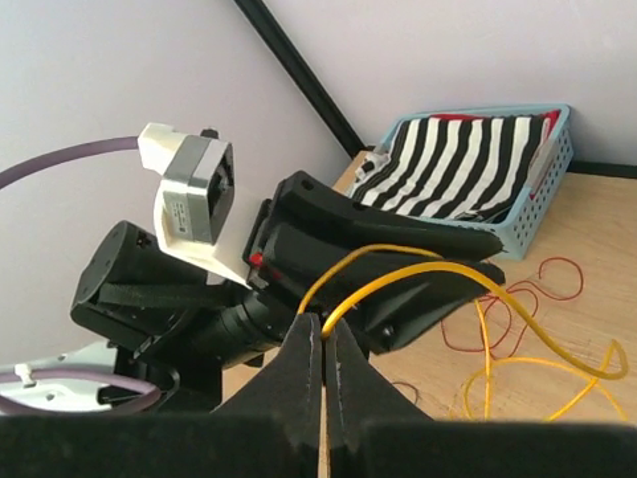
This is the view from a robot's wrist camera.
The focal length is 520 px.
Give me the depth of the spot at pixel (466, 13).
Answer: approximately 64.8 cm
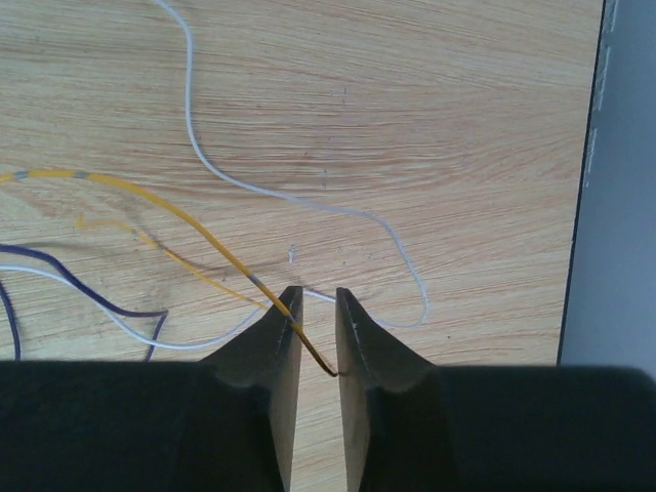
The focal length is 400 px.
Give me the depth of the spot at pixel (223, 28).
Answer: approximately 17.3 cm
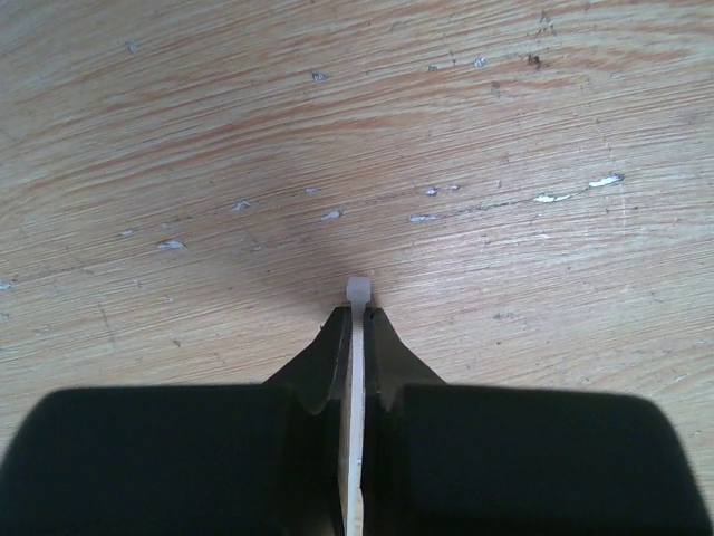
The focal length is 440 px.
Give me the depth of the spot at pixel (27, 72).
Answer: approximately 11.0 cm
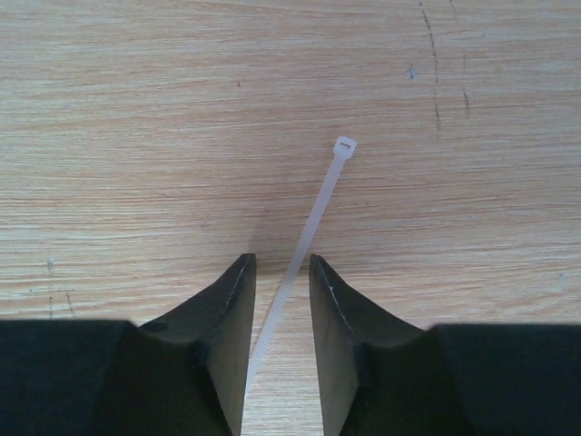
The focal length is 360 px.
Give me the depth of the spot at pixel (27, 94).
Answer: approximately 14.0 cm
